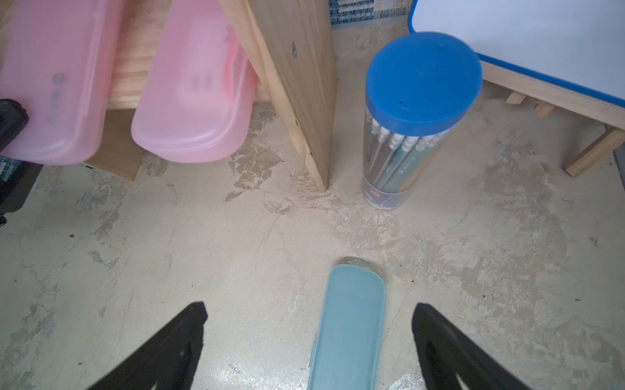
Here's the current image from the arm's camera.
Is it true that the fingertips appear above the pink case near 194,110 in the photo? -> no
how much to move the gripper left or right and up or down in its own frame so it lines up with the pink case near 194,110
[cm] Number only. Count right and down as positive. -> [-7.1, -7.1]
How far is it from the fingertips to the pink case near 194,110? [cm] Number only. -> 12.6
